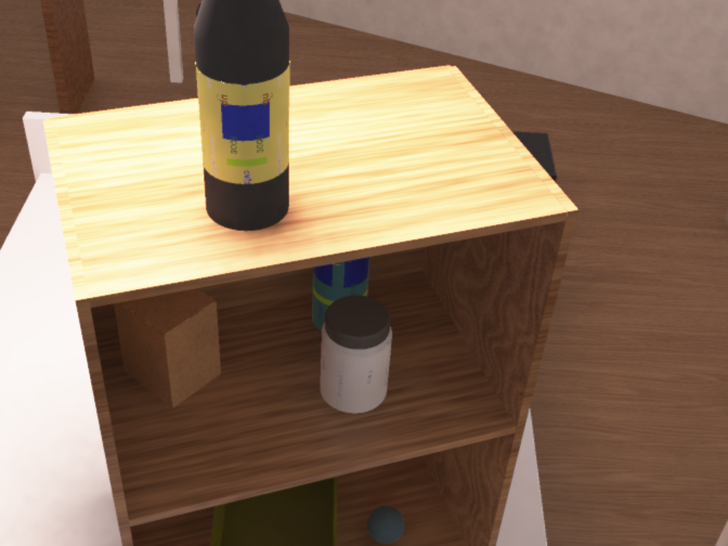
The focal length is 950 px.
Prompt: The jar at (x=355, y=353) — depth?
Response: about 31.6in

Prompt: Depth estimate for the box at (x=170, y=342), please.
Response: about 31.5in

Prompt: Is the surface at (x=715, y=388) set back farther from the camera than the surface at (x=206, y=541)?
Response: yes

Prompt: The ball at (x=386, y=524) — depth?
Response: about 39.7in

